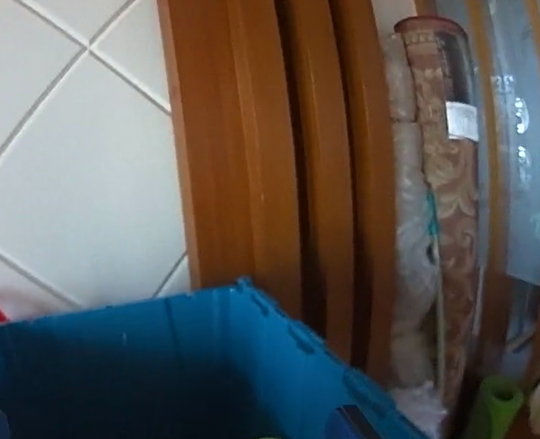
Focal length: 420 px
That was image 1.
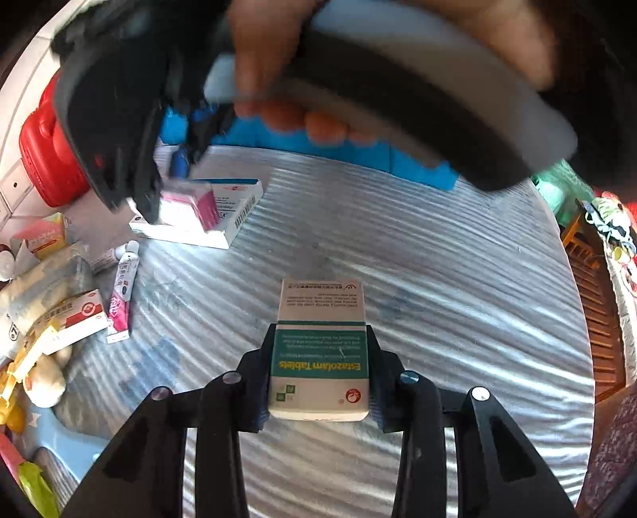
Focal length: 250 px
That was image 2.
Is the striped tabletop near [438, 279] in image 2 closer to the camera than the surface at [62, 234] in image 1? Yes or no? Yes.
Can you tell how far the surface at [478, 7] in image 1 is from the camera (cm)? 107.0 cm.
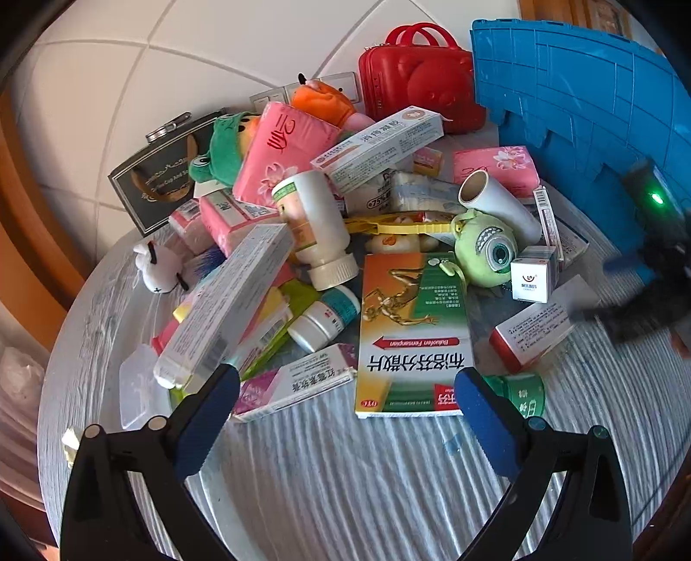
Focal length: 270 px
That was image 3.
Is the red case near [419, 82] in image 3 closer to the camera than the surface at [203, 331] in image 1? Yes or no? Yes.
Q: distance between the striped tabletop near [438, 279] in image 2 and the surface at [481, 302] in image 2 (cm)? 3.4 cm.
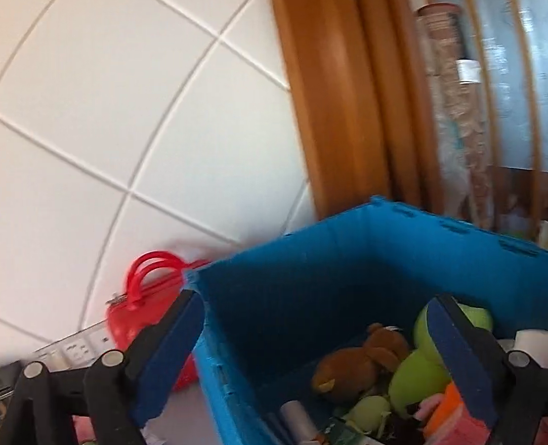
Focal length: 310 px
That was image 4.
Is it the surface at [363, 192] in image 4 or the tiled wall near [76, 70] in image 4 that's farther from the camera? The surface at [363, 192] in image 4.
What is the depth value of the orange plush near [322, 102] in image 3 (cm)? 33.8 cm.
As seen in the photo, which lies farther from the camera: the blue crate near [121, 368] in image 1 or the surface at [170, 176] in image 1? The surface at [170, 176] in image 1.
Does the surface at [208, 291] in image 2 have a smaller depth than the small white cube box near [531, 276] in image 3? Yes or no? Yes.
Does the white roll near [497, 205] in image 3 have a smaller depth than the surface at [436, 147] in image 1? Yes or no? Yes.
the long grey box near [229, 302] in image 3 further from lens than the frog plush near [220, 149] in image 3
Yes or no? No.
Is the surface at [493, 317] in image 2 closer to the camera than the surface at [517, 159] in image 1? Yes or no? Yes.
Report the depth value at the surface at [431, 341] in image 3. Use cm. 18.4 cm.
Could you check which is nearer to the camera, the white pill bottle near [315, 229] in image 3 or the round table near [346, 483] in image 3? The round table.
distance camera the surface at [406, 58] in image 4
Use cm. 77.6 cm.
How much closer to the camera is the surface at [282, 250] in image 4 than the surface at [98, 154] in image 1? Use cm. 18.6 cm.
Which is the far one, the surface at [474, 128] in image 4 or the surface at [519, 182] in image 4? The surface at [519, 182] in image 4.
